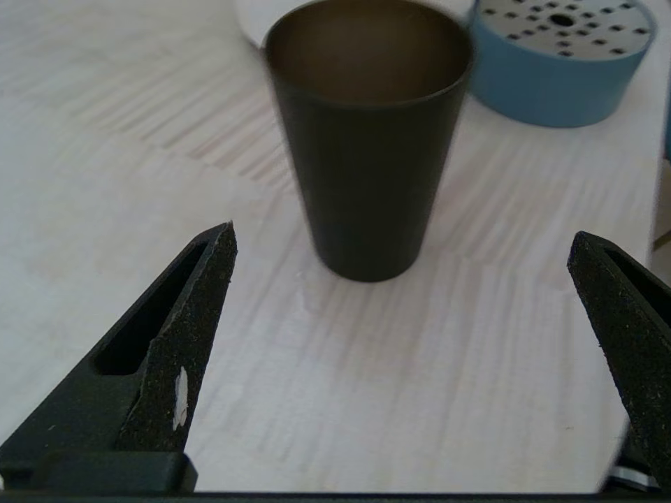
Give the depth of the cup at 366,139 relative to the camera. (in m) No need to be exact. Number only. 0.17
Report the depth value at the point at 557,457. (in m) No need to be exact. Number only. 0.19
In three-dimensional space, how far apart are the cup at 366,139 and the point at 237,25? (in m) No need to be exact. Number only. 0.35
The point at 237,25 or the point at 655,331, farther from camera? point at 237,25
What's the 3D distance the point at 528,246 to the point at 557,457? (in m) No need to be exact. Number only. 0.12
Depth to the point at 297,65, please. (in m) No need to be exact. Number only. 0.19
